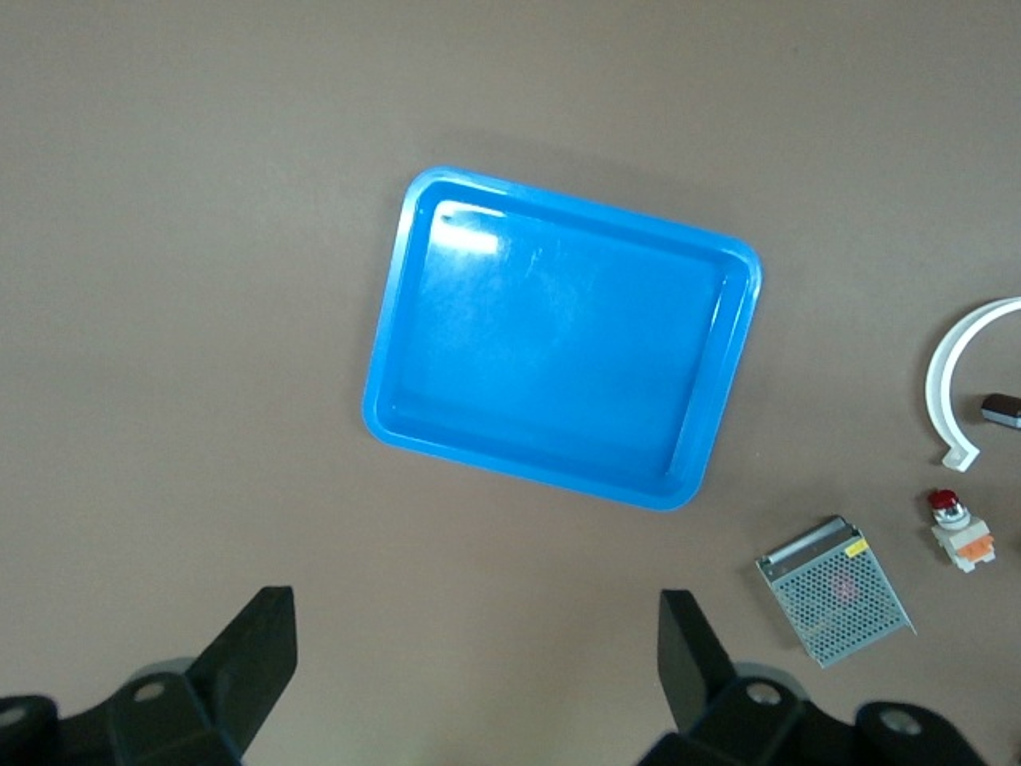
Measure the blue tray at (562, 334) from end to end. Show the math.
Actual size: about 33.4 cm
Edge pixels: (383, 296), (730, 382)
Size in the image = sqrt((730 - 383)^2 + (382 - 296)^2) = 357 px
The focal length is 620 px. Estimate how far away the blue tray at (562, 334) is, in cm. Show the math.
Depth = focal length * actual size / size in the image = 620 * 33.4 / 357 = 58.0 cm
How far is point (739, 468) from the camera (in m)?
0.62
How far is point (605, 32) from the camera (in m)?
0.56
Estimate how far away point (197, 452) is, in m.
0.63
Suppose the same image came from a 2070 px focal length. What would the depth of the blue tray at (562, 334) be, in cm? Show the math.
Depth = focal length * actual size / size in the image = 2070 * 33.4 / 357 = 193.7 cm
